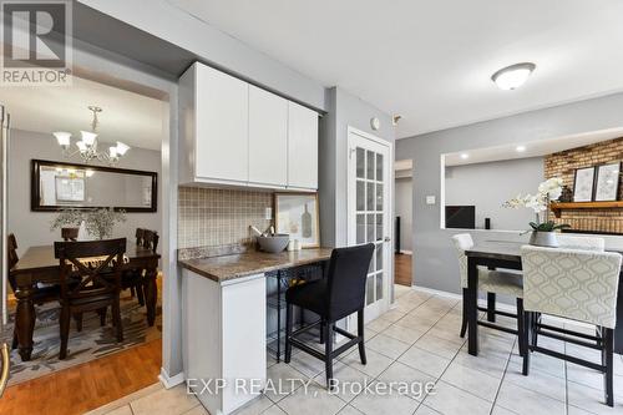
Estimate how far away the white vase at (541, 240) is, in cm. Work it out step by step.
Endpoints: (529, 239), (557, 239)
Actual span: about 24.0 cm
Span in the image = 557 - 529 = 28 px
Focal length: about 260 px
Distance from the camera = focal length * actual span / span in the image = 260 * 24.0 / 28 = 222.9 cm
